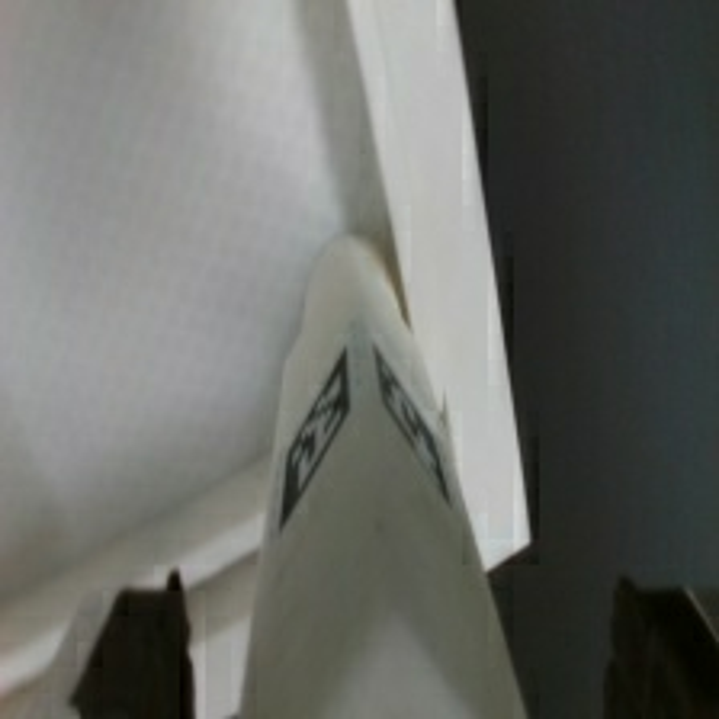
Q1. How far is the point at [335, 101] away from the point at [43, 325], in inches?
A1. 4.4 in

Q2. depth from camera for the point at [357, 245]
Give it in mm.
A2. 172 mm

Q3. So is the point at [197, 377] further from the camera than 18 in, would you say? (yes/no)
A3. no

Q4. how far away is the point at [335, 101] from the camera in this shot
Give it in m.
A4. 0.173 m

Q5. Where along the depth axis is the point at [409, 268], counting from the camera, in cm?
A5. 15.7 cm

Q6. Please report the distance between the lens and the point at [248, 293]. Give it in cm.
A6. 18.3 cm

